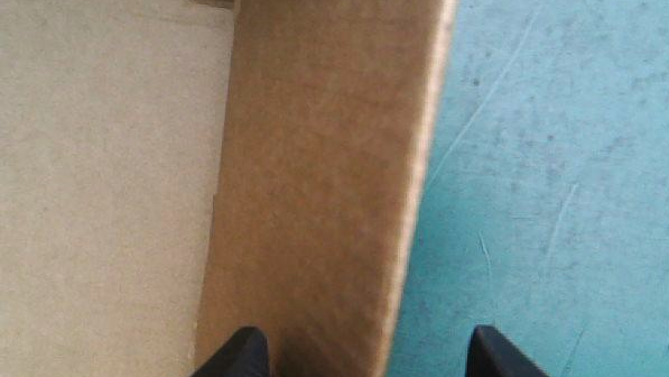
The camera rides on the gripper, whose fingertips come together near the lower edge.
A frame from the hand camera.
the teal-green cover @ [566, 232] relative offset (hand frame) (millimeters; positive means left and down and forward): -71, -1, 76
